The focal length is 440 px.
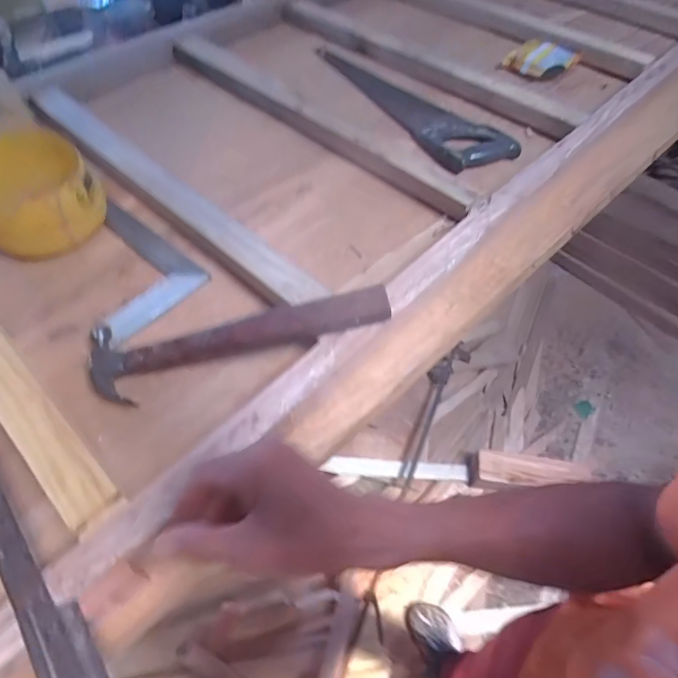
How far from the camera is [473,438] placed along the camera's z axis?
1.556 meters

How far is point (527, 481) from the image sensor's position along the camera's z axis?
1.398 meters

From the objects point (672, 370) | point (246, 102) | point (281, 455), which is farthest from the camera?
point (672, 370)

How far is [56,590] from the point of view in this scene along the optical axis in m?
0.333

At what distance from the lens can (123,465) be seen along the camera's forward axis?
434 millimetres

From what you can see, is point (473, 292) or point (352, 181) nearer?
point (473, 292)

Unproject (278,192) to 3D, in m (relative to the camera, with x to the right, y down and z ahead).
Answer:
(-0.094, -0.227, 0.676)

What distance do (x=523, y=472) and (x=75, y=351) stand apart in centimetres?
133.9

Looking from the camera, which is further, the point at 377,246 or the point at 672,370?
the point at 672,370

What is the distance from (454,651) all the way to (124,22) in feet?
6.159

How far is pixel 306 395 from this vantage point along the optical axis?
16.88 inches

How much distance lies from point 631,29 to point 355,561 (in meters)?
1.355

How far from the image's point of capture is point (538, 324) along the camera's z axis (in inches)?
77.17

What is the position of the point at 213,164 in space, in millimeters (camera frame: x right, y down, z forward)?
(-209, -290, 725)

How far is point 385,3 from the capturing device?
1.258 metres

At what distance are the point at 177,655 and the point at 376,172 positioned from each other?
113.1cm

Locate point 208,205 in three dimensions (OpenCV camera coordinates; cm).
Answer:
(-17.8, -18.2, 59.4)

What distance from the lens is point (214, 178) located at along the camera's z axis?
0.706 meters

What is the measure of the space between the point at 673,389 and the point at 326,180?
5.827ft

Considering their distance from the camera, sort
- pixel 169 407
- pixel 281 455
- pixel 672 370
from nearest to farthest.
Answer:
1. pixel 281 455
2. pixel 169 407
3. pixel 672 370

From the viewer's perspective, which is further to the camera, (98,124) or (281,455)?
(98,124)

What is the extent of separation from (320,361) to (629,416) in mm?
1694

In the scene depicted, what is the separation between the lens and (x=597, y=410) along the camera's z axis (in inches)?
66.02
